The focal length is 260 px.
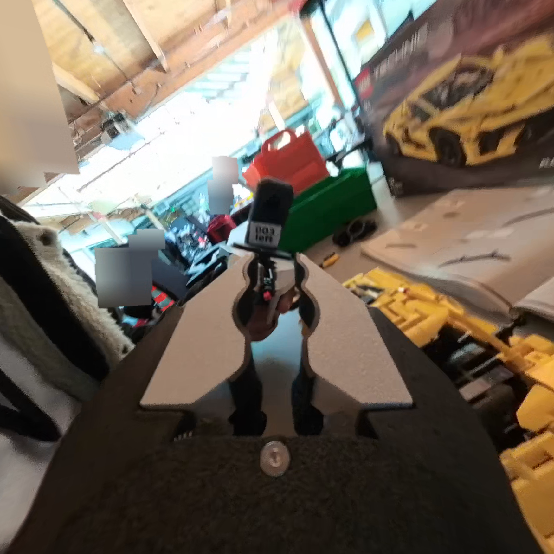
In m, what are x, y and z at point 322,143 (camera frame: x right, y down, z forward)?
(0.770, -2.272, 4.407)

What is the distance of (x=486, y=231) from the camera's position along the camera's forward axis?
296 mm

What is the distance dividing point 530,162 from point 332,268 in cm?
29.8

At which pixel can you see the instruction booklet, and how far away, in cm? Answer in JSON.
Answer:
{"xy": [489, 258], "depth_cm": 24.6}

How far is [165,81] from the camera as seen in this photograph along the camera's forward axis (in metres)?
4.262

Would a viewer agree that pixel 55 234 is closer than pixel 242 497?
No

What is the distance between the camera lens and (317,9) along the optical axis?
2.428 metres

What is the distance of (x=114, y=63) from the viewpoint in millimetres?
3772

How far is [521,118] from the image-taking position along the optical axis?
0.321 meters

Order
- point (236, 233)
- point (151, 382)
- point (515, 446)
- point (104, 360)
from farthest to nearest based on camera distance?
point (236, 233) → point (104, 360) → point (515, 446) → point (151, 382)

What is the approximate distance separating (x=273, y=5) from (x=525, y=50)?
215.41 inches

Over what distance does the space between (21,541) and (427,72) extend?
0.561 metres

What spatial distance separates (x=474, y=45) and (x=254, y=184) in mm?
1014

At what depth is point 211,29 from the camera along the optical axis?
403.8 cm

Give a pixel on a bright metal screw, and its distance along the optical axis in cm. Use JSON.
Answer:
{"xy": [274, 461], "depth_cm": 5.2}

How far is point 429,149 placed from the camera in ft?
1.479

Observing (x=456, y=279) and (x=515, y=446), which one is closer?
(x=515, y=446)

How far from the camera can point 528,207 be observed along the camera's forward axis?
287 millimetres

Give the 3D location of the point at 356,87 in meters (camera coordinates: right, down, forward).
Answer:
(0.159, -0.376, 0.517)
